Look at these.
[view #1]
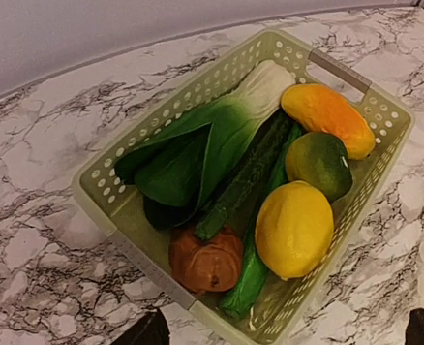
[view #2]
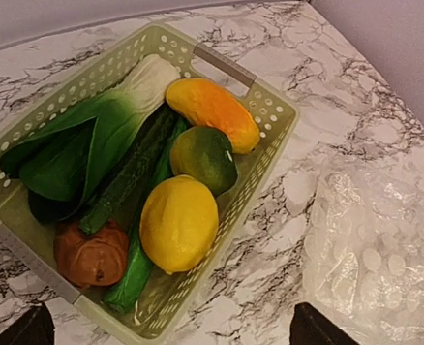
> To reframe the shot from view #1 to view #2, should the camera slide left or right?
Right.
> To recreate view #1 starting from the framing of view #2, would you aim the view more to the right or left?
Left.
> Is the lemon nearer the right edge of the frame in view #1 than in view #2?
Yes.
